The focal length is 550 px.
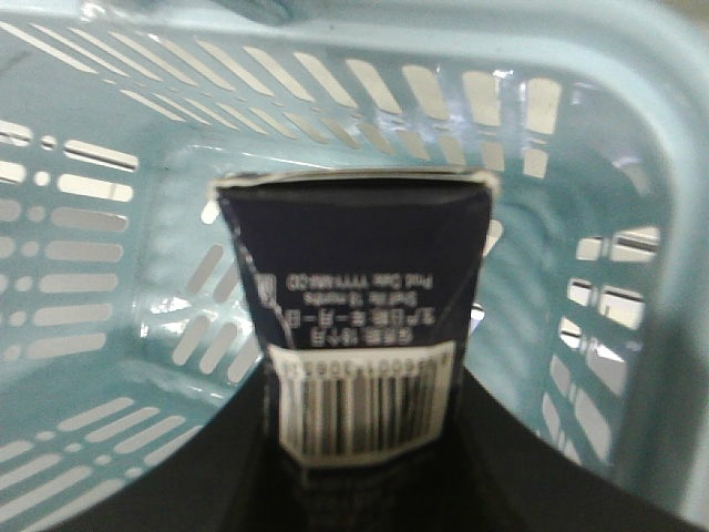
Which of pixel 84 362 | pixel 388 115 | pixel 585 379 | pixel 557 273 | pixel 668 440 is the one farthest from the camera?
pixel 84 362

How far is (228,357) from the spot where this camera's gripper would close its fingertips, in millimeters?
198

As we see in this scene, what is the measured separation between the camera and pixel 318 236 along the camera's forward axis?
74 mm

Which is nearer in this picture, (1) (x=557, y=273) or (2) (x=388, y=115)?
(2) (x=388, y=115)

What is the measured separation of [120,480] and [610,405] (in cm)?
20.5

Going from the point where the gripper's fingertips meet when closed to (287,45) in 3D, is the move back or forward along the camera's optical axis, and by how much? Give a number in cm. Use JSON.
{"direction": "forward", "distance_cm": 2.6}

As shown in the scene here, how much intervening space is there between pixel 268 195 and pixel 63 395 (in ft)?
0.88

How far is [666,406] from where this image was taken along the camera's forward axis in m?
0.10

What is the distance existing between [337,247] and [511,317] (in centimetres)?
19.9

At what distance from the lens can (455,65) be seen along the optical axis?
12.4cm

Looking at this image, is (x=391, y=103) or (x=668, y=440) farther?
(x=391, y=103)

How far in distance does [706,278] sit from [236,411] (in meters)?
0.08

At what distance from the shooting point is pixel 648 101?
0.10 m

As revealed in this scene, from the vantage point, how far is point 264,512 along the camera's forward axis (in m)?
0.06

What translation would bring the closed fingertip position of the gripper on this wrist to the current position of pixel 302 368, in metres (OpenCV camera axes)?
(-0.007, -0.013, -0.044)

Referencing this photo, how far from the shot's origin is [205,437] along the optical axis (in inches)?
3.08

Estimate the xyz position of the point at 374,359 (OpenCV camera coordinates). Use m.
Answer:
(0.003, 0.015, 0.076)

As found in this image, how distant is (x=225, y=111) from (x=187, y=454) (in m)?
0.19

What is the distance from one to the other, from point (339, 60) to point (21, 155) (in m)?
0.18

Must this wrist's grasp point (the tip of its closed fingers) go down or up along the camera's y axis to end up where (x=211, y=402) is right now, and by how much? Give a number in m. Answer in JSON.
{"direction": "down", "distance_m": 0.054}

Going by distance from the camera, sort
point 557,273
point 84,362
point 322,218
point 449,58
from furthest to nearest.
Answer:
point 84,362 > point 557,273 > point 449,58 > point 322,218

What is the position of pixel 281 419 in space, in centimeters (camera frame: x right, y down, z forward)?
(-1.1, 2.5, 8.0)

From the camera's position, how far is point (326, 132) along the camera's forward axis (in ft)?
0.79

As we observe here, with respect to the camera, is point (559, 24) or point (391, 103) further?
point (391, 103)

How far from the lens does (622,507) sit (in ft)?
0.20

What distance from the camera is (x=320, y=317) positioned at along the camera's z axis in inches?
2.98

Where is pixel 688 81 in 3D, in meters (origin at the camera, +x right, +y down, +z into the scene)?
(0.057, -0.029, 0.094)
